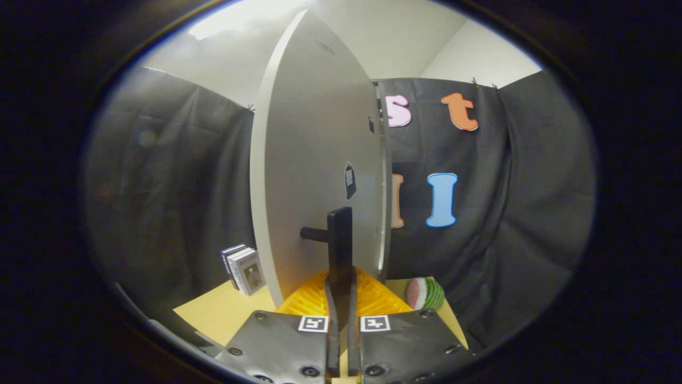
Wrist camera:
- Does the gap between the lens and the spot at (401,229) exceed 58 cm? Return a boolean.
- true
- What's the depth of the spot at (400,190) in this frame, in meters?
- 0.842 m
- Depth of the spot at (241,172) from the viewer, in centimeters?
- 94.0 cm
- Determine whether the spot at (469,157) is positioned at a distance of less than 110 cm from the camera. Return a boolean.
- true
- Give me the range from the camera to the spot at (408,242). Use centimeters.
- 85.3 cm
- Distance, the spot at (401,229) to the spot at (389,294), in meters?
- 0.818 m
